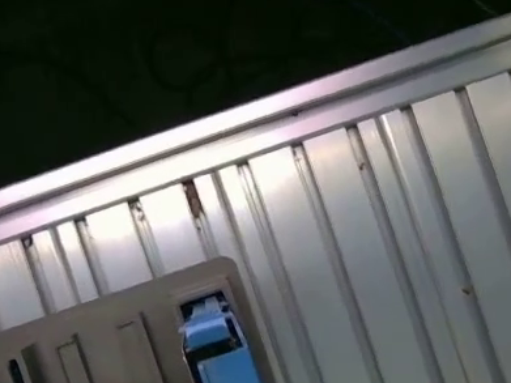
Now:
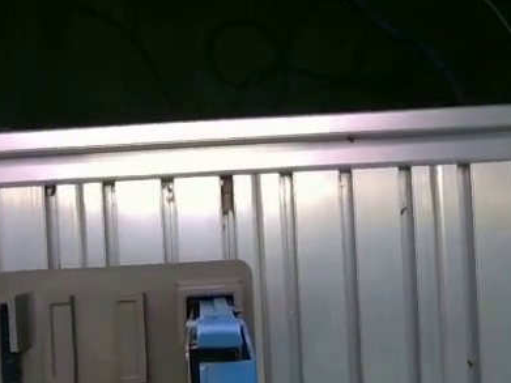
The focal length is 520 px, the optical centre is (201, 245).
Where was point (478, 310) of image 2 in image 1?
[459, 239]
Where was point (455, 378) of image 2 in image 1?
[455, 309]
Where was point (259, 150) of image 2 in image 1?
[213, 148]
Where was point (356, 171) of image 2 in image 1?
[307, 142]
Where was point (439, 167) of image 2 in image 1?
[383, 117]
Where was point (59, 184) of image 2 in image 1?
[34, 234]
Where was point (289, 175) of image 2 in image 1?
[246, 164]
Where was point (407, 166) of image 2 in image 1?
[353, 124]
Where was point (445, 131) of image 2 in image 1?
[379, 82]
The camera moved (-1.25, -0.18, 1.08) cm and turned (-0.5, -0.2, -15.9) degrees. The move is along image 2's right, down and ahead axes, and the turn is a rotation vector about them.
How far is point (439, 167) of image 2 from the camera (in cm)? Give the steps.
Same point in image 1: (383, 117)
Lens distortion: small
Without the rotation = (383, 117) rotated by (0.5, 0.2, 15.9) degrees = (414, 167)
Shift in x = 414 - 439 = -25 px
Pixels from centre = 414 - 201 = 213 px
Depth = (focal length * move right - pixels from centre * move ahead) / shift = (520 * (-1.25) - 213 * 1.08) / (-25) = (-650 - 230.04) / (-25) = -880.04 / (-25) = 35.2 cm
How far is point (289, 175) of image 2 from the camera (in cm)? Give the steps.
Same point in image 1: (246, 164)
Lens distortion: small
Without the rotation = (246, 164) rotated by (0.5, 0.2, 15.9) degrees = (269, 175)
Shift in x = 269 - 289 = -20 px
Pixels from centre = 269 - 201 = 68 px
Depth = (focal length * move right - pixels from centre * move ahead) / shift = (520 * (-1.25) - 68 * 1.08) / (-20) = (-650 - 73.44) / (-20) = -723.44 / (-20) = 36.2 cm
